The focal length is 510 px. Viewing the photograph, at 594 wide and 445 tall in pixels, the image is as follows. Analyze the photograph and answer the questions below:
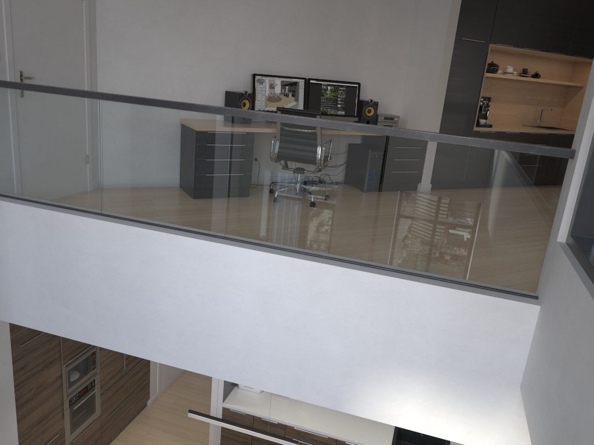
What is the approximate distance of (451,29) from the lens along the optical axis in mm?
6135

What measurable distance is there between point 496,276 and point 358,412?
132 centimetres

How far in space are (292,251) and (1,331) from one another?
110 inches

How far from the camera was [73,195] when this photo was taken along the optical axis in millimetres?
3876

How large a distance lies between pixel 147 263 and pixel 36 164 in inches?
46.6

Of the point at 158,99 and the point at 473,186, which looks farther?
the point at 158,99

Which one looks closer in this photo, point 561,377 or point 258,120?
point 561,377

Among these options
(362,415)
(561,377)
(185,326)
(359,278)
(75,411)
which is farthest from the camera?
(75,411)

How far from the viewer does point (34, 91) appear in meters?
3.75

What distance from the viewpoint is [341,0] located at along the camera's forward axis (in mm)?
6011

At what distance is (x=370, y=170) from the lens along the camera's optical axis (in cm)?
317

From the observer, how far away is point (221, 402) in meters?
6.11

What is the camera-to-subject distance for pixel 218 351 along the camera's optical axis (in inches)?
147

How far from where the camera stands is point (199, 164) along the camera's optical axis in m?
3.50

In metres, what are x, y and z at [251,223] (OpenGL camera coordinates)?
(-0.31, -0.01, -3.50)

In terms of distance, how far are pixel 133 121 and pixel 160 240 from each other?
33.5 inches

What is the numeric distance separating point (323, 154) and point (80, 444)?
4.69 meters

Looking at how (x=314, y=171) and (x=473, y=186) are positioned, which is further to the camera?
(x=314, y=171)

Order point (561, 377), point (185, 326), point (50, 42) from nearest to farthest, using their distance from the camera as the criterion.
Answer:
1. point (561, 377)
2. point (185, 326)
3. point (50, 42)

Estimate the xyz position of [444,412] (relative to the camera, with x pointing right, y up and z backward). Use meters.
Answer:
(0.95, -1.23, -3.33)

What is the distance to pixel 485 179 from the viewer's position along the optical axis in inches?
118

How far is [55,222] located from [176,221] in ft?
3.17

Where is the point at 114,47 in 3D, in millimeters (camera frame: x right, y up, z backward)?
(-1784, 1710, -5031)
